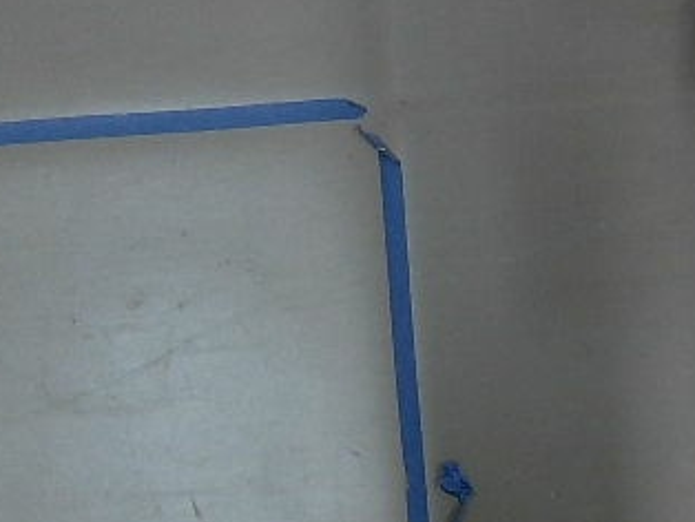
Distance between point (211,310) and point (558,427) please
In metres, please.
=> 0.172
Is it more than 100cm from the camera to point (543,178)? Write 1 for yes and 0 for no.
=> 0
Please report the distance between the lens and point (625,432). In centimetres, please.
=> 47.7
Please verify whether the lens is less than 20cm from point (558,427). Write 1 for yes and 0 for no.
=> 0
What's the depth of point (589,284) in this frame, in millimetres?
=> 474
